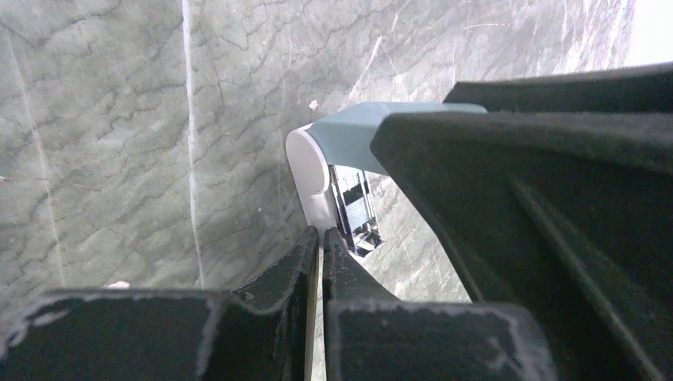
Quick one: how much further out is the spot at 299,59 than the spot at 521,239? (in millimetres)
68 millimeters
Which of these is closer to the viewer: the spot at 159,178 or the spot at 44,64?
the spot at 44,64
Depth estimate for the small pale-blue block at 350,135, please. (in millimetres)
108 millimeters
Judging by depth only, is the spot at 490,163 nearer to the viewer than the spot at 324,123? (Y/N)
Y
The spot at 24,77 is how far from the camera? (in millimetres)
88 millimeters
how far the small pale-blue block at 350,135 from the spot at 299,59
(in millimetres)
46 millimeters
